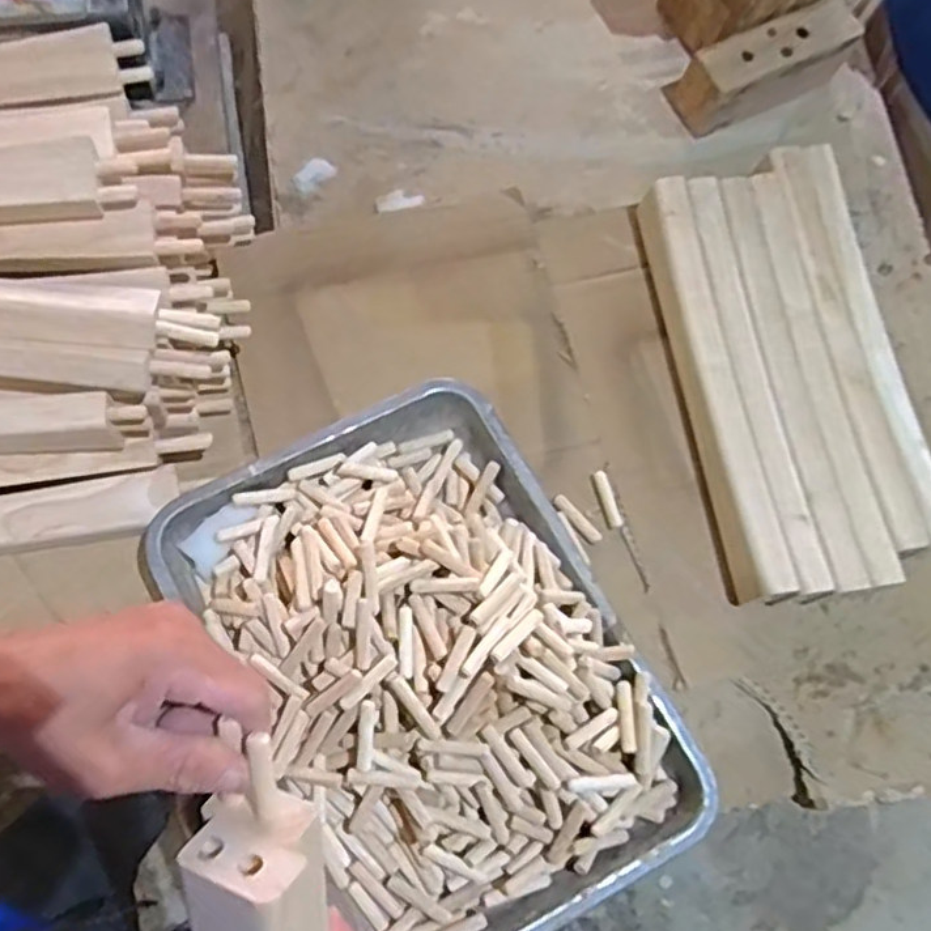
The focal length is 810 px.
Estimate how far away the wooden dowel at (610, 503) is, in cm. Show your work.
Edge pixels: (597, 470), (618, 529)
True span ≈ 5.2 cm
Span in pixels = √((618 - 597)² + (529 - 470)²) = 63 px
Depth = focal length × true span / span in pixels = 810 × 5.2 / 63 = 66.9 cm
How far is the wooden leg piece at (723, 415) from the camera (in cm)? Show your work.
Edge pixels: (655, 182), (775, 600)
True span ≈ 36.8 cm
Span in pixels = √((775 - 655)² + (600 - 182)²) = 435 px
Depth = focal length × true span / span in pixels = 810 × 36.8 / 435 = 68.5 cm
